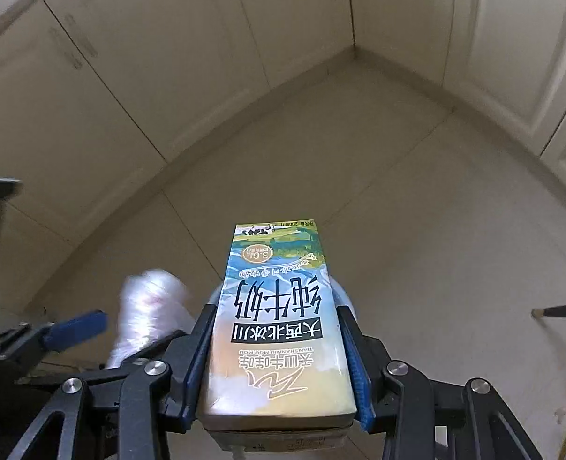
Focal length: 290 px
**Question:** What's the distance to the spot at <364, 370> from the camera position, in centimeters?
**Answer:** About 7.7 centimeters from the camera.

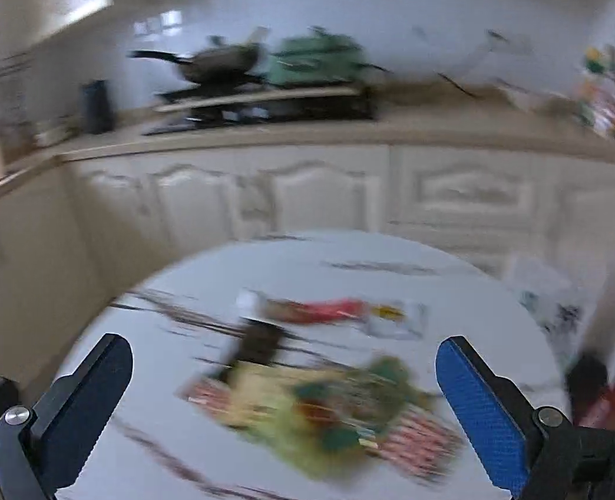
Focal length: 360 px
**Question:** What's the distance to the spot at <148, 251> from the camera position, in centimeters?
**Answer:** About 126.0 centimeters from the camera.

